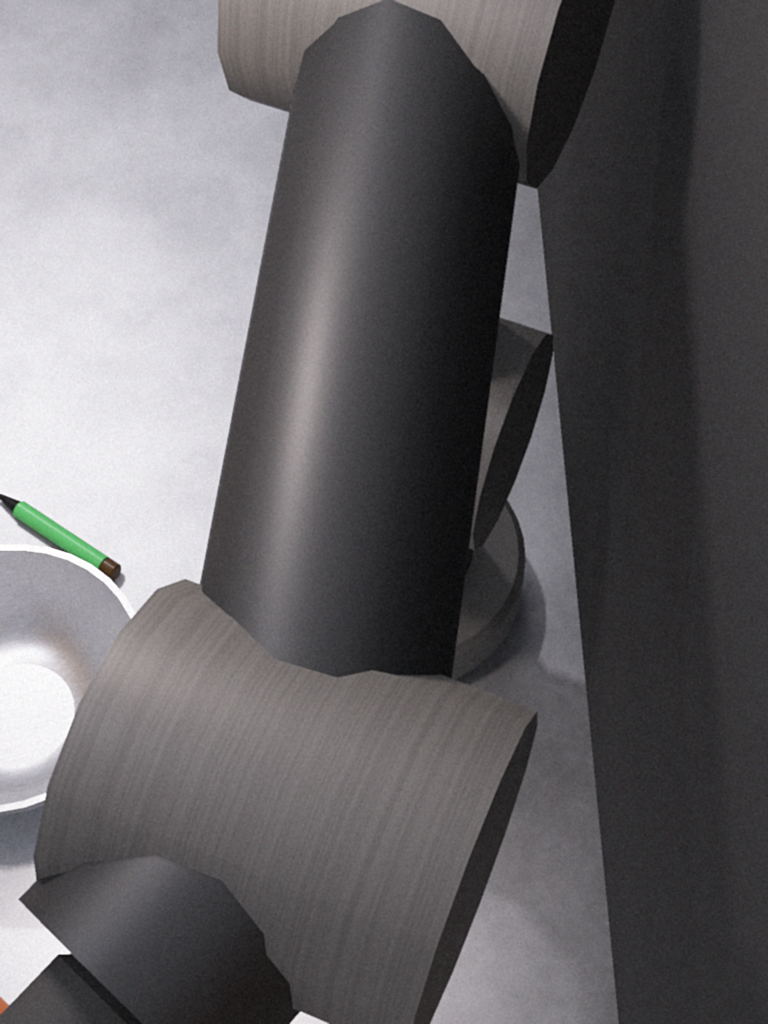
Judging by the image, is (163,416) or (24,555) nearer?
(24,555)

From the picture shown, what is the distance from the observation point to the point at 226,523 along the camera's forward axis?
48.1 cm

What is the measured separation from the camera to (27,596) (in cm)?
86.0

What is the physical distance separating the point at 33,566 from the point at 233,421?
14.83 inches

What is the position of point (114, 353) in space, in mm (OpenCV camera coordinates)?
(-158, -93, 970)

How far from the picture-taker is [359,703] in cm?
44.2

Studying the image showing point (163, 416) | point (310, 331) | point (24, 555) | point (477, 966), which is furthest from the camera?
point (163, 416)

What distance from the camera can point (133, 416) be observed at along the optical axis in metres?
0.947

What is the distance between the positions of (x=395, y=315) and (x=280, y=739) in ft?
0.434

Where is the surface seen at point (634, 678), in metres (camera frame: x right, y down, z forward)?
(0.106, 0.071, 0.703)

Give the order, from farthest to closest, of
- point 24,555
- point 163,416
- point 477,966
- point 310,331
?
point 163,416, point 24,555, point 477,966, point 310,331

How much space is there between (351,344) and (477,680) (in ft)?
1.337

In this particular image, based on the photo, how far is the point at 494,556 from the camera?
0.860 metres

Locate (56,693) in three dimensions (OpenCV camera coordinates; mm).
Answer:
(-169, 94, 855)

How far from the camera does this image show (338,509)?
1.528 ft

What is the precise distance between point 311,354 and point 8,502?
0.464 m

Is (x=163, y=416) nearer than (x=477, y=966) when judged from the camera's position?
No

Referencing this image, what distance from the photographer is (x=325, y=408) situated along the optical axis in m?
0.476

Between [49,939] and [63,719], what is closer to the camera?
[49,939]

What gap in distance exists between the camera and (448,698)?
450 mm

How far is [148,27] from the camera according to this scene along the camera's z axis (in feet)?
3.632

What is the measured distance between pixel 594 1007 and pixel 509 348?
31.4cm

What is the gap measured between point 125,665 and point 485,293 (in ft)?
0.532
